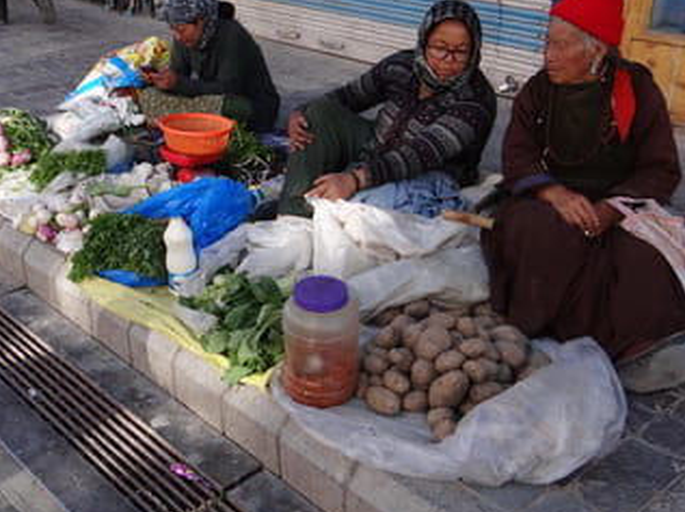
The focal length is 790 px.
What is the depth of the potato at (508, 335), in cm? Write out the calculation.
Edge pixels: (489, 331), (528, 339)
True span ≈ 15.1 cm
Span in pixels = √((528 − 489)² + (339 − 331)²) = 40 px
Depth = focal length × true span ÷ span in pixels = 790 × 15.1 ÷ 40 = 298.2 cm
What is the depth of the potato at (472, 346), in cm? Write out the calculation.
Edge pixels: (458, 347), (490, 347)
True span ≈ 11.8 cm
Span in pixels = 490 − 458 = 32 px
Depth = focal length × true span ÷ span in pixels = 790 × 11.8 ÷ 32 = 291.3 cm
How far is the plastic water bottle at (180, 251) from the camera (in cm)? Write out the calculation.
Edge pixels: (175, 217), (185, 294)
True span ≈ 35.2 cm
Span in pixels = √((185 − 175)² + (294 − 217)²) = 78 px
Depth = focal length × true span ÷ span in pixels = 790 × 35.2 ÷ 78 = 356.5 cm
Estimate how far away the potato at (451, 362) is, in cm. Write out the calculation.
Edge pixels: (433, 365), (465, 357)
True span ≈ 11.6 cm
Span in pixels = √((465 − 433)² + (365 − 357)²) = 33 px
Depth = focal length × true span ÷ span in pixels = 790 × 11.6 ÷ 33 = 277.7 cm
